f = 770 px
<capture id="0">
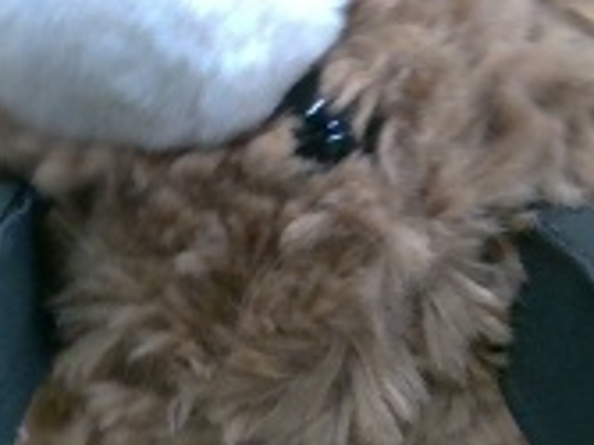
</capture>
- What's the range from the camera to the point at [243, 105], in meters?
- 0.090 meters
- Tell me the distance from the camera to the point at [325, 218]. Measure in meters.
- 0.089 meters
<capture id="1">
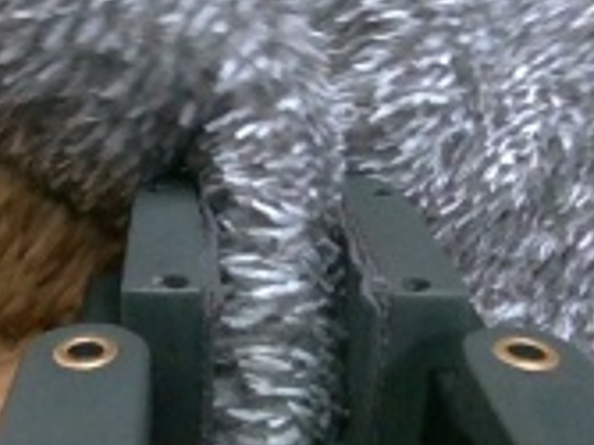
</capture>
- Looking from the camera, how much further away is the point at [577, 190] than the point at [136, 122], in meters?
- 0.025 meters
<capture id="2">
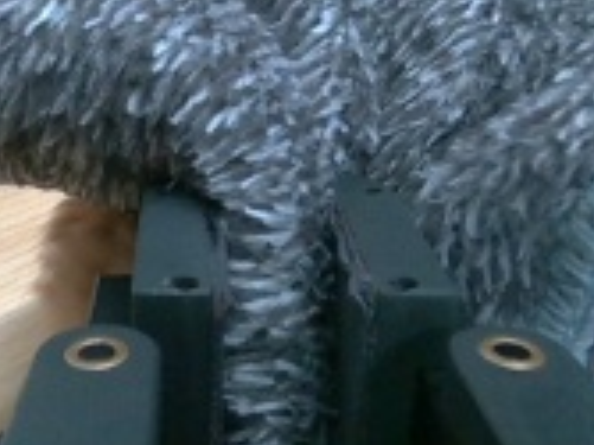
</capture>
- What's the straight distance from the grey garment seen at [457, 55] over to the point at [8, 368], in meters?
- 0.131 meters
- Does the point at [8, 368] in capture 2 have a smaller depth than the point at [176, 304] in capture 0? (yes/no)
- No
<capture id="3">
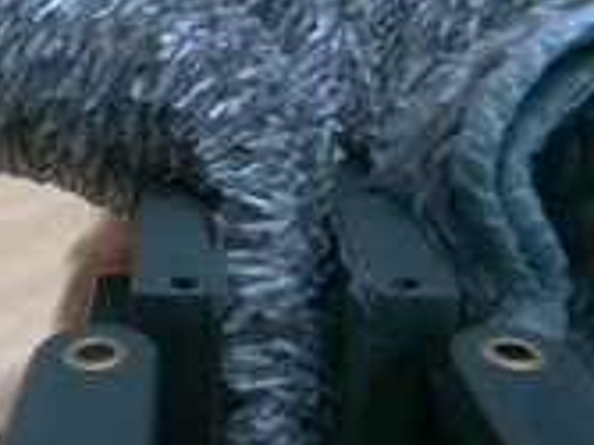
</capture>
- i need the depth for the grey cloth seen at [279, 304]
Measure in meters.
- 0.097 meters
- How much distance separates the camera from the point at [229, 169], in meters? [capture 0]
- 0.090 meters
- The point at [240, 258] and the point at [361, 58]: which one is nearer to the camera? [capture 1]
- The point at [240, 258]
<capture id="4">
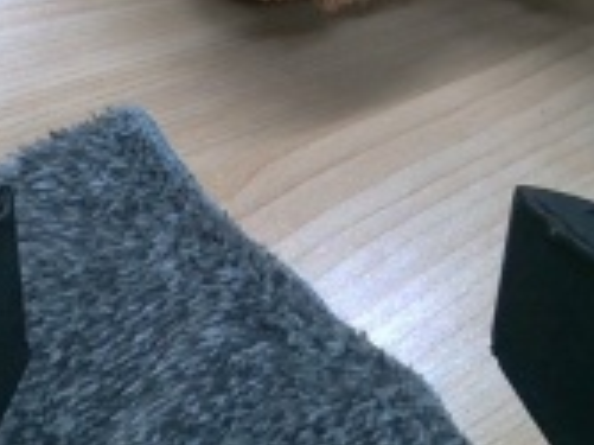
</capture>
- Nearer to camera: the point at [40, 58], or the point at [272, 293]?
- The point at [272, 293]
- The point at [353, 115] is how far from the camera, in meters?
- 0.249 meters
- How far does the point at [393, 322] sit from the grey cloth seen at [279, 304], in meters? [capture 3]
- 0.018 meters
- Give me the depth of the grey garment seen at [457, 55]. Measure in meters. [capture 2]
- 0.128 meters
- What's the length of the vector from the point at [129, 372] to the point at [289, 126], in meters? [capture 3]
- 0.046 meters
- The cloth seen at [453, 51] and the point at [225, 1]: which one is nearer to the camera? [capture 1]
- The point at [225, 1]
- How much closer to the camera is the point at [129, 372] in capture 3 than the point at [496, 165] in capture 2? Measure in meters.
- 0.037 meters
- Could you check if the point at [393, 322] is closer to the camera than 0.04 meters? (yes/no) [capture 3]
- No
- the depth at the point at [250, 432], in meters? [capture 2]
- 0.091 meters
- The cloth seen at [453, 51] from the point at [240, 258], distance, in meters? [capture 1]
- 0.050 meters
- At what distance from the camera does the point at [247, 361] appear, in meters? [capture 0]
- 0.093 meters
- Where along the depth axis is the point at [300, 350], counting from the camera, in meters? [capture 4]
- 0.165 meters
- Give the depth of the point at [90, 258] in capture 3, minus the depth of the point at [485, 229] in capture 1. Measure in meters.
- 0.110 meters
